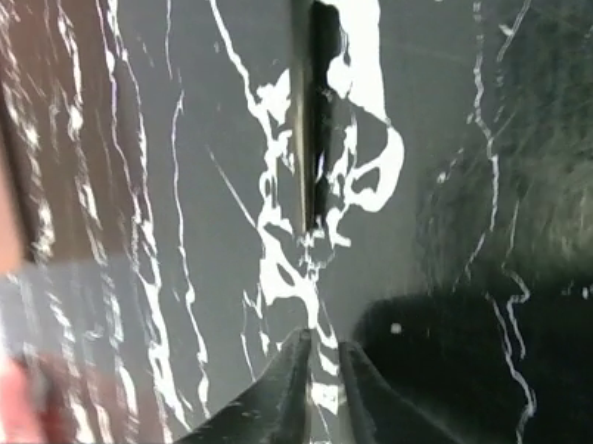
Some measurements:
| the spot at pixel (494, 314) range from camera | 11.1 cm |
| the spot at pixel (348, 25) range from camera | 13.0 cm |
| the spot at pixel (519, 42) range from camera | 9.9 cm |
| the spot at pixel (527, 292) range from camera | 10.5 cm |
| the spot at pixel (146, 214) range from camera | 23.9 cm |
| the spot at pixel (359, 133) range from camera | 13.3 cm |
